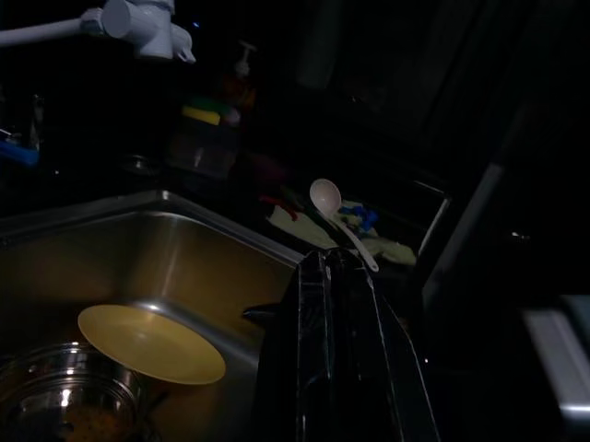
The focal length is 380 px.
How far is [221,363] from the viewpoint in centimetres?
55.4

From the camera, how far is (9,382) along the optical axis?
1.325 feet

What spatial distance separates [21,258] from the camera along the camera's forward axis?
16.09 inches

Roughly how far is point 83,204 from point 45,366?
200 millimetres

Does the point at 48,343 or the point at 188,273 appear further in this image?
the point at 188,273

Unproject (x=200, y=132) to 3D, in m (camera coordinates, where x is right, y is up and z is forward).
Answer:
(-0.187, 0.164, 0.714)

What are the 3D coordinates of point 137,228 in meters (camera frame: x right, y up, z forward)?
(-0.239, -0.018, 0.554)

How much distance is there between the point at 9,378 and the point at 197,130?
0.478 m

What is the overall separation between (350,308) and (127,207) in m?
0.542

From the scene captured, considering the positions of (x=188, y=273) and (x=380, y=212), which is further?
(x=380, y=212)

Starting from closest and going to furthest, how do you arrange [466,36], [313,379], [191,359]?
[313,379]
[191,359]
[466,36]

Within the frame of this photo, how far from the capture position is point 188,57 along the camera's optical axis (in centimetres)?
34.4

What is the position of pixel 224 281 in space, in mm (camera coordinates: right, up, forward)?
(-119, -106, 606)

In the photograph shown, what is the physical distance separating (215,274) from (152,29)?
1.297 ft

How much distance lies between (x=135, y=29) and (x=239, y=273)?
39.3 cm

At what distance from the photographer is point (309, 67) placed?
0.853 meters

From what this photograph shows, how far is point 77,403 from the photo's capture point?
0.438 meters

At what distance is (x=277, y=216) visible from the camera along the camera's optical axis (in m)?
0.664

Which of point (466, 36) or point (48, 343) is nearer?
point (48, 343)

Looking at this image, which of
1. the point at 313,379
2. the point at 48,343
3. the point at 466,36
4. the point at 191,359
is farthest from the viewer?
the point at 466,36

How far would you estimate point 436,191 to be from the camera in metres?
0.790

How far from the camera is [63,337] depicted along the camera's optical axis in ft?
1.523

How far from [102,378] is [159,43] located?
1.310ft
